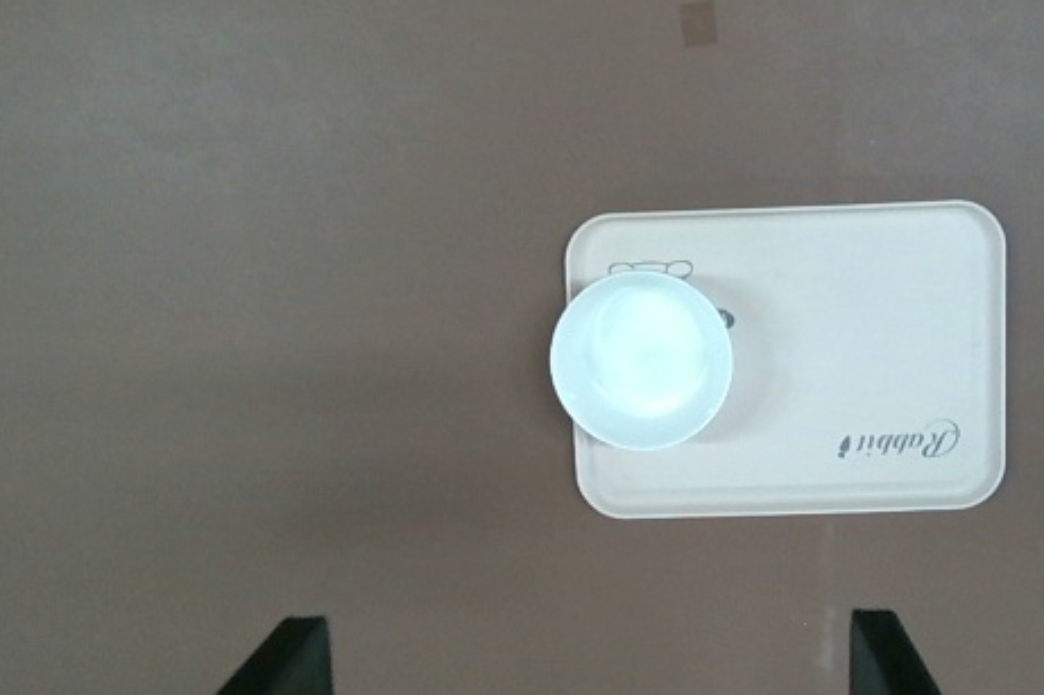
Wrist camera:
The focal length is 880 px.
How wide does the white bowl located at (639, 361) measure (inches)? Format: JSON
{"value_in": 4.7}
